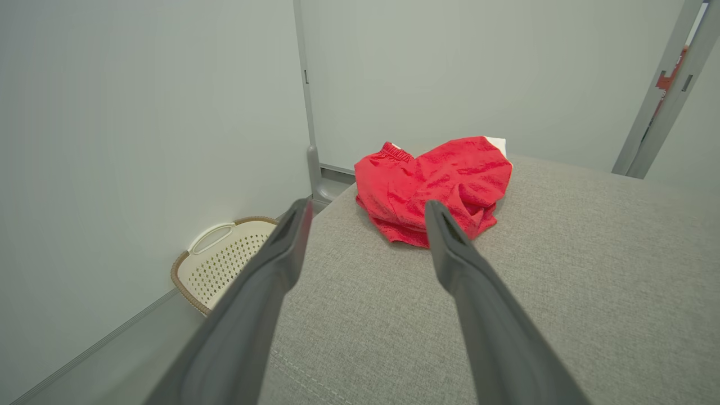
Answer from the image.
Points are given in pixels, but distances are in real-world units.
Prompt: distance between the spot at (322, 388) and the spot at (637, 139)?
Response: 86.7 cm.

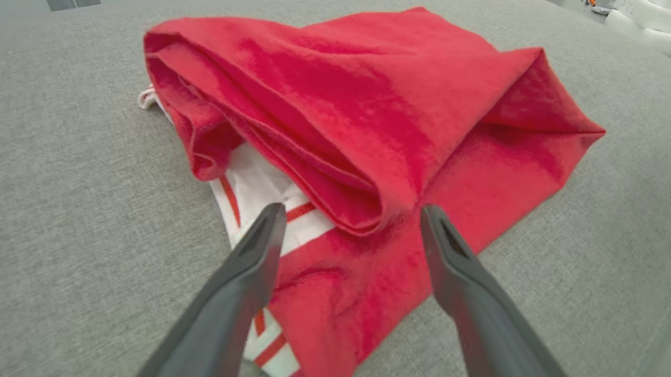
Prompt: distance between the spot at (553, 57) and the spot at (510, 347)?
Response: 34.0 cm.

